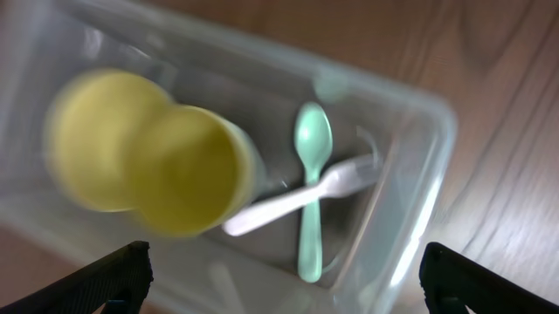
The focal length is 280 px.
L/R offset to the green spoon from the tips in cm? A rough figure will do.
right 3

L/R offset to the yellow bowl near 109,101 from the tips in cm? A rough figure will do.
left 16

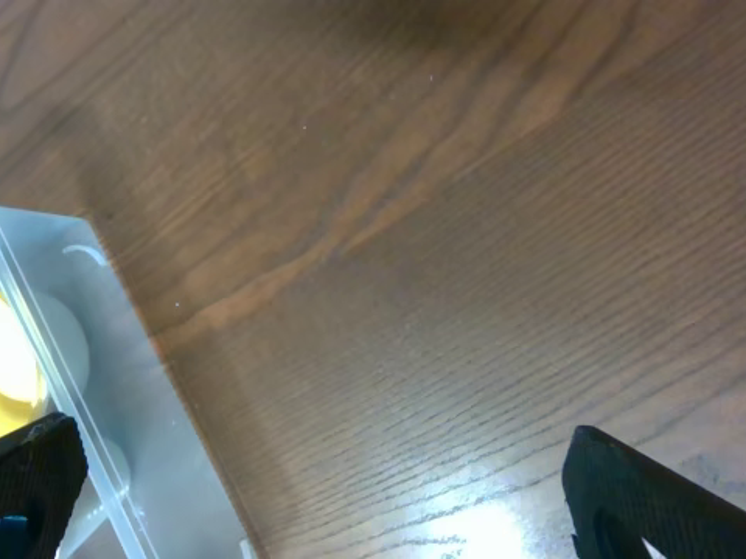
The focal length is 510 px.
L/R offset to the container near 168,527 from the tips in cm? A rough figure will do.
left 11

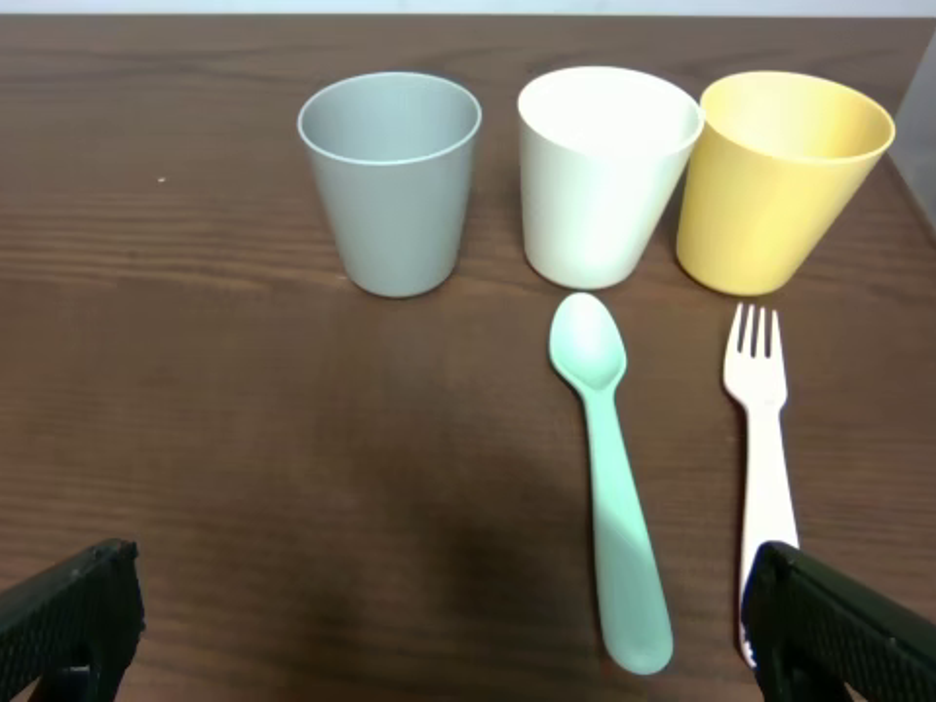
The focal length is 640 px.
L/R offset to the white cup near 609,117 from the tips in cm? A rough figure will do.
right 9

